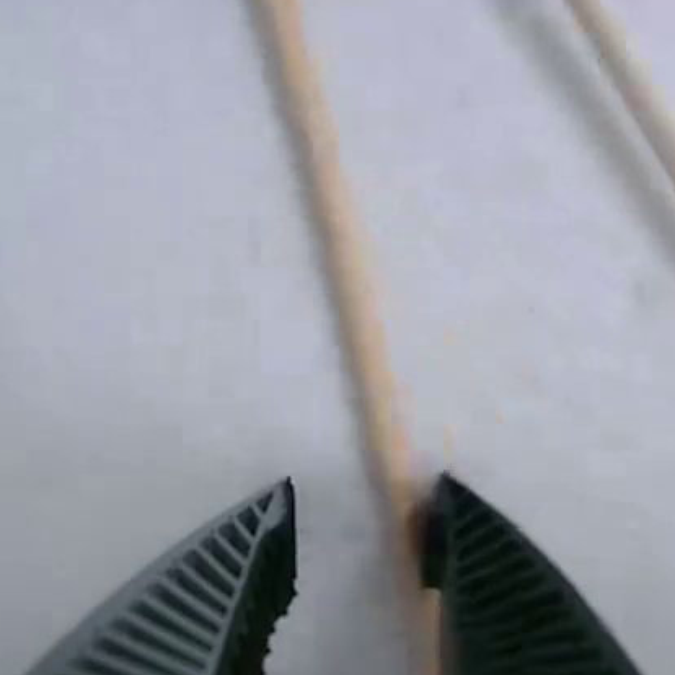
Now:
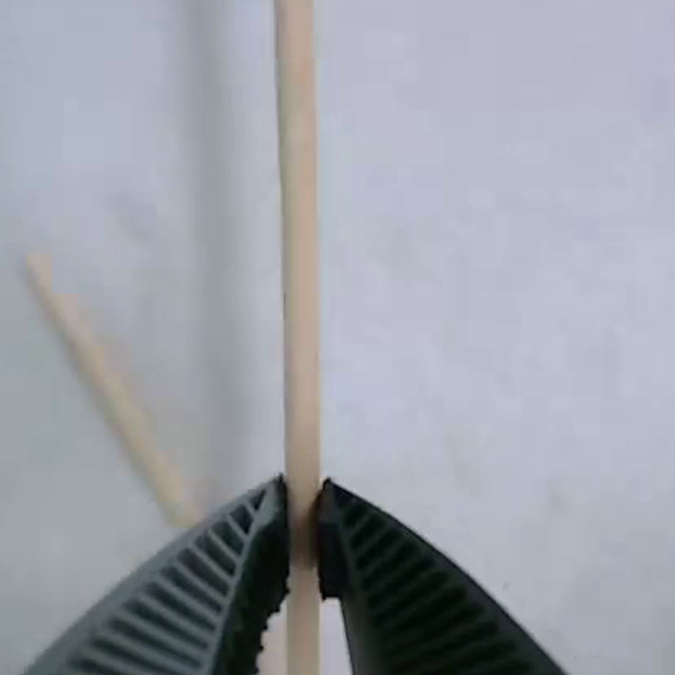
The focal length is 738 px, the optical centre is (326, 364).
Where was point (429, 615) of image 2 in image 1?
on the gripper
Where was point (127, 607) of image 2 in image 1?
on the gripper
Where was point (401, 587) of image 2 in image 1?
on the gripper
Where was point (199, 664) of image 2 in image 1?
on the gripper
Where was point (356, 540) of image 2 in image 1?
on the gripper
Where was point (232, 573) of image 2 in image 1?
on the gripper
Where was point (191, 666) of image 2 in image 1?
on the gripper
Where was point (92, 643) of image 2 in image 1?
on the gripper
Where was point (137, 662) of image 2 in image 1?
on the gripper
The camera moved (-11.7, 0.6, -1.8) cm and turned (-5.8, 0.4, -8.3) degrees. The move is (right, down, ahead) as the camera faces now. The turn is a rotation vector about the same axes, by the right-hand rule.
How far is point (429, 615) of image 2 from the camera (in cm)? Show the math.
In image 1: it moves with the camera, so can't triangulate
Estimated depth ≈ 10.1 cm
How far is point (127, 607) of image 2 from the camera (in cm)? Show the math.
In image 1: it moves with the camera, so can't triangulate
Estimated depth ≈ 9.9 cm
